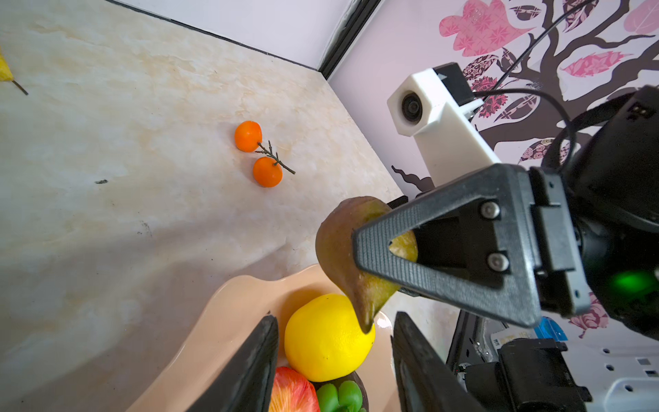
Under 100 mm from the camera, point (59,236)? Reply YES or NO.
NO
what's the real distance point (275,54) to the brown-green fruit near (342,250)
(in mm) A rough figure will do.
667 mm
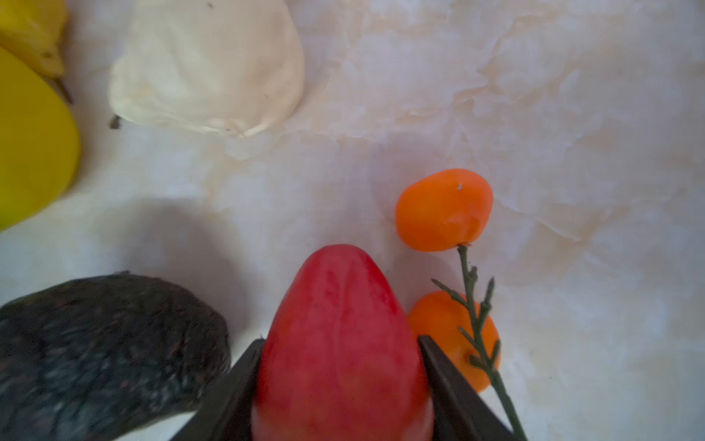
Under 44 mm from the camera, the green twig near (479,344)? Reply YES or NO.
NO
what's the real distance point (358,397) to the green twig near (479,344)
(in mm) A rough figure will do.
57 mm
